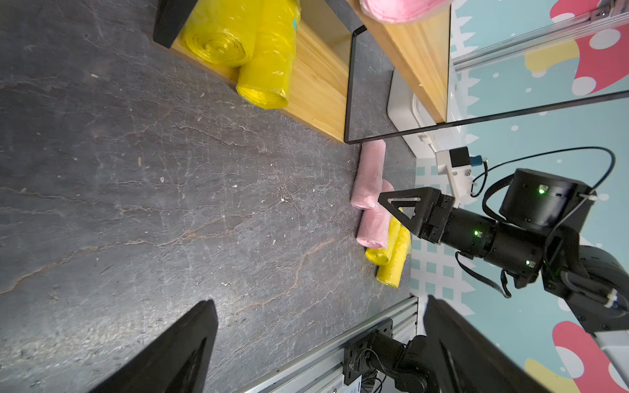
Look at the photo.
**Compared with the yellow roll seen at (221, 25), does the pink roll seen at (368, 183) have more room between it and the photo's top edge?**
yes

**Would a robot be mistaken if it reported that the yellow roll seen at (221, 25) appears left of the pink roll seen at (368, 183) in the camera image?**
no

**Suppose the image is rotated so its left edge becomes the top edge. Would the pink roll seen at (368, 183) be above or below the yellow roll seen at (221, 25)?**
below

